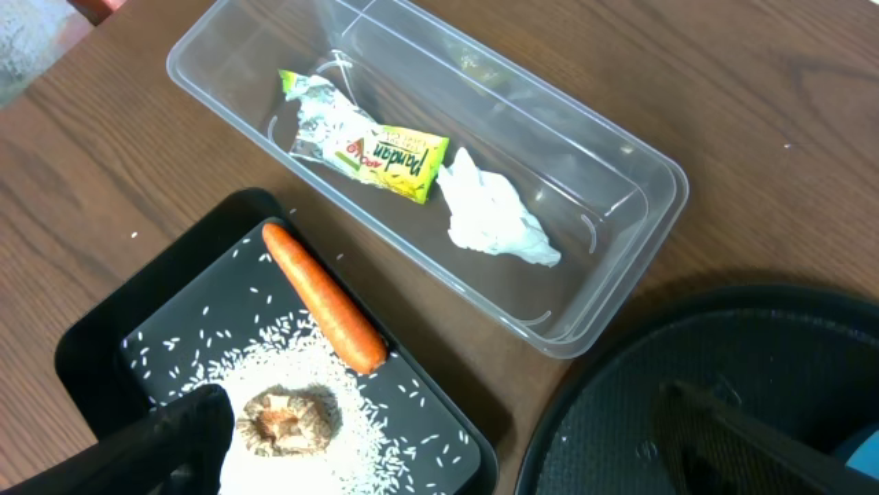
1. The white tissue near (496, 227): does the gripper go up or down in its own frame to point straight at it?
Down
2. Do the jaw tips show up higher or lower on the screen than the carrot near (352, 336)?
Lower
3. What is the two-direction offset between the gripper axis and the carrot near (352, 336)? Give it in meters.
Left 0.06 meters; down 0.12 meters
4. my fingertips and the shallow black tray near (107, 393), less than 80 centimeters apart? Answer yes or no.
Yes
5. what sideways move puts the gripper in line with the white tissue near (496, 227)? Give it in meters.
Right 0.04 meters
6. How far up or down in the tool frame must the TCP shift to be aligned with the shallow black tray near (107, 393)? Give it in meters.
Down 0.17 meters
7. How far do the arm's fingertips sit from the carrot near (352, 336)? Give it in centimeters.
23 centimeters
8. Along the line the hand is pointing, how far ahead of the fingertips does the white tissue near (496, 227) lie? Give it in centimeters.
22 centimeters
